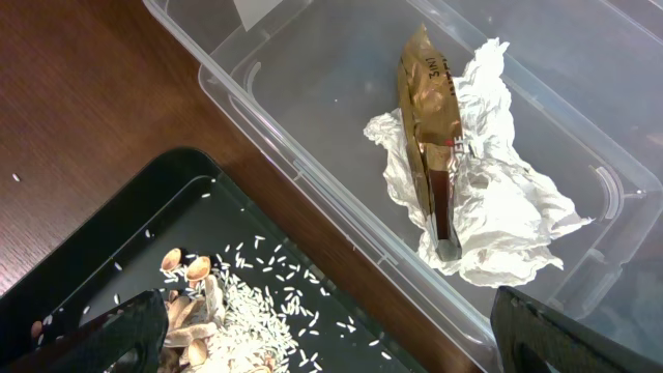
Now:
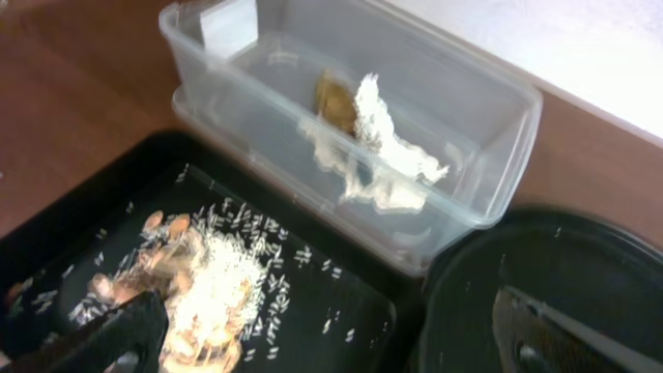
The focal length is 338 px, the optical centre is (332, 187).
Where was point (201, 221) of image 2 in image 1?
[224, 266]
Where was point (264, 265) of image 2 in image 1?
[295, 336]
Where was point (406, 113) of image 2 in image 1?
[545, 103]
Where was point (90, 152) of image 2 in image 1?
[106, 151]
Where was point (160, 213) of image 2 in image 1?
[177, 252]
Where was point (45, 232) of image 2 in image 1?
[48, 281]
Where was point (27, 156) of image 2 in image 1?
[42, 154]
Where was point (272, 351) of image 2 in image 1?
out of view
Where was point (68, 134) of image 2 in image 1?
[83, 122]
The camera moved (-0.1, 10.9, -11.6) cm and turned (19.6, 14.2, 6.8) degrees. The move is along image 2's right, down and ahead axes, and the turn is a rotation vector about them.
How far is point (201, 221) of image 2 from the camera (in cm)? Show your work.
Same point in image 1: (224, 266)
Lens distortion: small
With the camera's turn undone = (224, 266) rotated by (-19.6, -14.2, -6.8) degrees = (112, 450)
Parallax in y = 450 - 221 = 229 px
Pixels from centre = 450 - 187 = 263 px
Depth = (focal length * move down - pixels from centre * move ahead) / parallax = (338 * 10.9 - 263 * (-11.6)) / 229 = (3684.2 - (-3050.8)) / 229 = 6735 / 229 = 29.4 cm
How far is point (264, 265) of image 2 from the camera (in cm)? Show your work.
Same point in image 1: (295, 336)
Lens distortion: small
With the camera's turn undone = (295, 336) rotated by (-19.6, -14.2, -6.8) degrees = (216, 535)
Parallax in y = 535 - 265 = 270 px
Pixels from centre = 535 - 187 = 348 px
Depth = (focal length * move down - pixels from centre * move ahead) / parallax = (338 * 10.9 - 348 * (-11.6)) / 270 = (3684.2 - (-4036.8)) / 270 = 7721 / 270 = 28.6 cm
